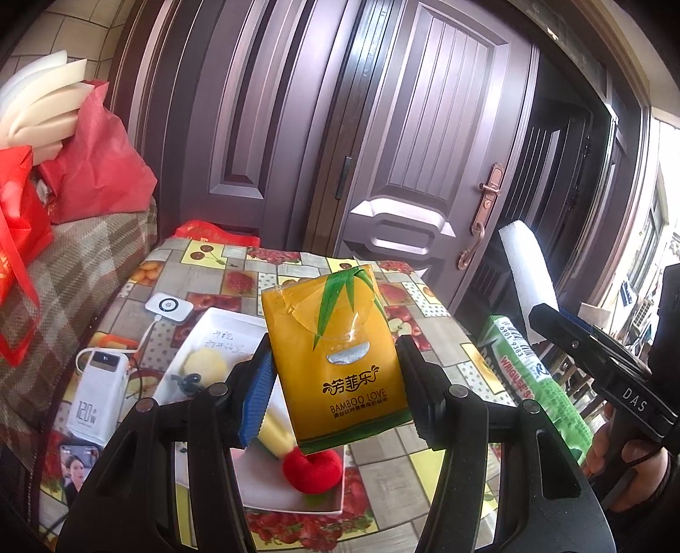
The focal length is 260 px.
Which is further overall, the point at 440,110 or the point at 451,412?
the point at 440,110

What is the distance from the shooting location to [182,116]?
0.646 m

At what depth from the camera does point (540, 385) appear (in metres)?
0.530

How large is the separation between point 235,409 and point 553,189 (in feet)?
6.786

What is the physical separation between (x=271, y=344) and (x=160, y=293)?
48.7 cm

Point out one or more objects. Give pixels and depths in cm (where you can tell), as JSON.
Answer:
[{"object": "phone", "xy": [75, 468]}, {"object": "red plush ball", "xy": [315, 470], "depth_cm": 23.3}, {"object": "fruit-patterned cloth", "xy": [213, 294], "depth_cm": 52.7}, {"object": "white power bank", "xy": [96, 409]}, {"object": "wireless charger", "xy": [170, 309], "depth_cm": 43.0}, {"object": "yellow tissue pack", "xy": [332, 362], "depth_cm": 9.9}]

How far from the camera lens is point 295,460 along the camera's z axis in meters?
0.247

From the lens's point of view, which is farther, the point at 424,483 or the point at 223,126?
the point at 223,126

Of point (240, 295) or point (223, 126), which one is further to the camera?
point (223, 126)

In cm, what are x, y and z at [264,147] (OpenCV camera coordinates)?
(-25.1, -45.9, 81.4)

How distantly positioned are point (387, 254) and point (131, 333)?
0.982 metres

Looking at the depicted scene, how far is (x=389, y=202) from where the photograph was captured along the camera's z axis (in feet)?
3.298

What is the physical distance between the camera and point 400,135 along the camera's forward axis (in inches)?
33.87

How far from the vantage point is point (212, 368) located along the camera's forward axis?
0.346m

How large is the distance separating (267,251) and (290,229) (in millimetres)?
248

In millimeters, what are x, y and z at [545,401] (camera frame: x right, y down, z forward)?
(574, 338, 483)

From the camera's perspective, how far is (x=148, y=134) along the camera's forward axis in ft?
1.831

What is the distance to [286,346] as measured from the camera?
0.101 m
